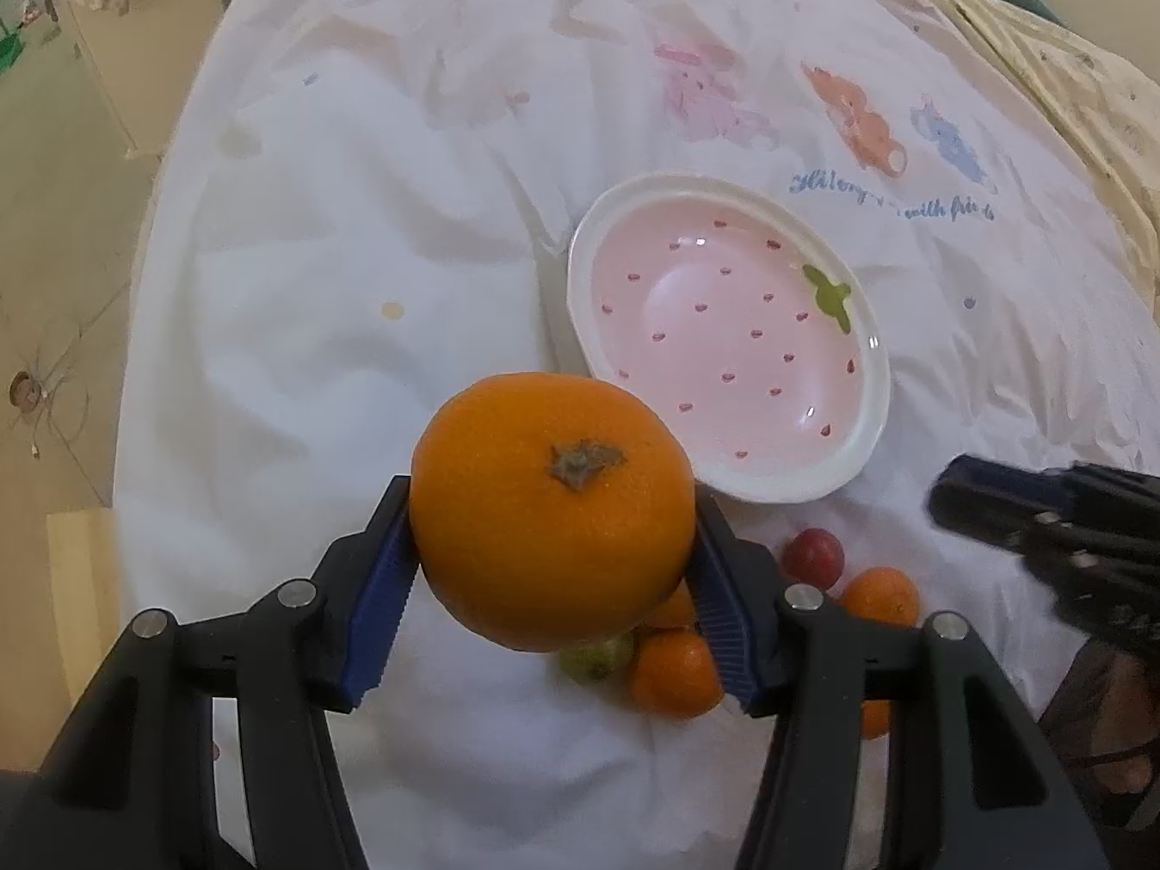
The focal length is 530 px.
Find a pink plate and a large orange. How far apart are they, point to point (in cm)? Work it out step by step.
Pink plate: at (710, 305), depth: about 29.1 cm
Large orange: at (552, 490), depth: about 8.5 cm
Gap across the image: about 10.5 cm
Depth gap = 29.1 - 8.5 = 20.6 cm
Straight-line distance = sqrt(gap across the image^2 + depth gap^2) = sqrt(10.5^2 + 20.6^2) = 23.1 cm
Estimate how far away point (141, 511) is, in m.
0.195
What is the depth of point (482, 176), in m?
0.278
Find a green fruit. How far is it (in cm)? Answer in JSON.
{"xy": [600, 662], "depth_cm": 17.4}
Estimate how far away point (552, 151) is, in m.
0.297
